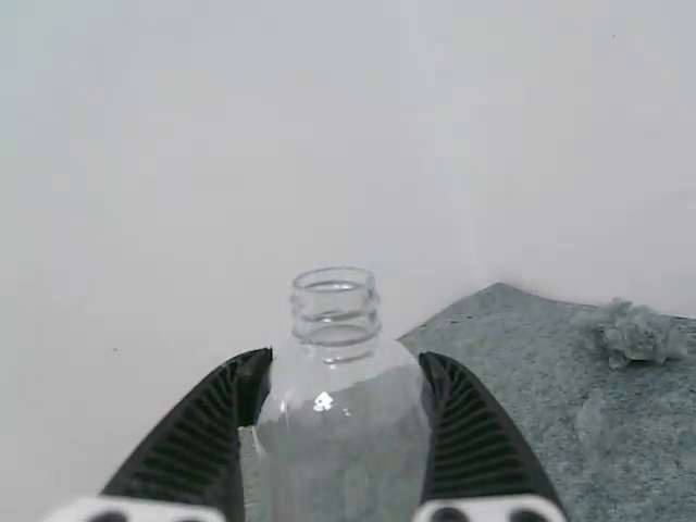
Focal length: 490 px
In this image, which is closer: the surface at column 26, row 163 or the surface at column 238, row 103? surface at column 26, row 163
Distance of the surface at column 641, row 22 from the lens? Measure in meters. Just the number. 0.427
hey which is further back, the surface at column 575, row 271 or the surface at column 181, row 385 surface at column 575, row 271
